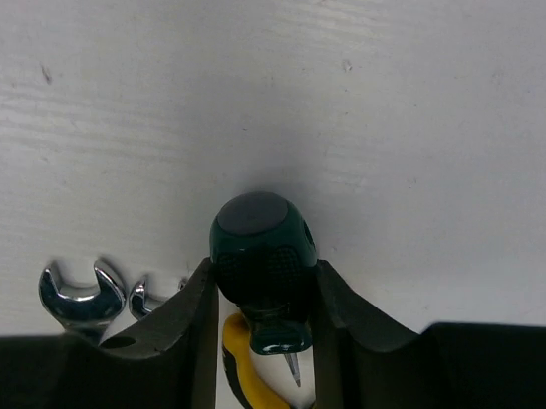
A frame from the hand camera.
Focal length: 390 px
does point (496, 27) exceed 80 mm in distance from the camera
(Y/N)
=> Y.
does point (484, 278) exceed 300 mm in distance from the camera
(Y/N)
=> N.
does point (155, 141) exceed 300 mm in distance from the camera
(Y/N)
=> N.
